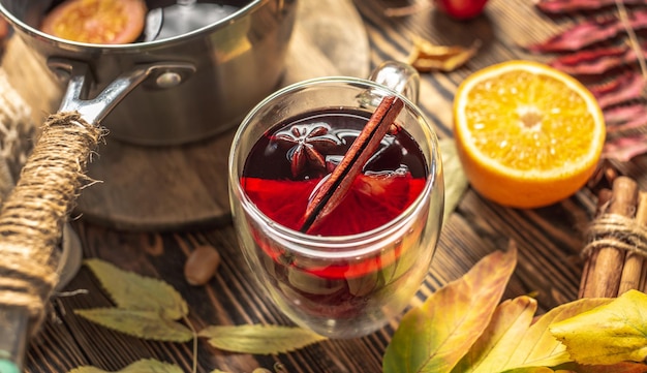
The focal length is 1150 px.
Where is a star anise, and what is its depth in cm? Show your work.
Location: (306, 145)
Opposite edges: (279, 144), (339, 138)
Apparent size = sqrt((339 - 279)^2 + (144 - 138)^2) = 60 px
Real size: about 2.6 cm
Depth = focal length * real size / apparent size = 1150 * 2.6 / 60 = 49.8 cm
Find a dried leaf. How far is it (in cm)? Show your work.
Location: (259, 338)
Opposite edges: (198, 336), (326, 339)
Apparent size = sqrt((326 - 198)^2 + (339 - 336)^2) = 128 px
Real size: about 5.9 cm
Depth = focal length * real size / apparent size = 1150 * 5.9 / 128 = 53.0 cm
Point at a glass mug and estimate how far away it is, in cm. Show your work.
Location: (336, 259)
Opposite edges: (328, 78), (342, 336)
Apparent size = sqrt((342 - 328)^2 + (336 - 78)^2) = 258 px
Real size: about 11.0 cm
Depth = focal length * real size / apparent size = 1150 * 11.0 / 258 = 49.0 cm
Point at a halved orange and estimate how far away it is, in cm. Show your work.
Location: (526, 133)
Opposite edges: (456, 93), (593, 171)
Apparent size = sqrt((593 - 456)^2 + (171 - 93)^2) = 158 px
Real size: about 7.7 cm
Depth = focal length * real size / apparent size = 1150 * 7.7 / 158 = 56.0 cm
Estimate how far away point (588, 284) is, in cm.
52.3
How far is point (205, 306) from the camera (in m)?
0.549
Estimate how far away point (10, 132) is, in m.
0.557
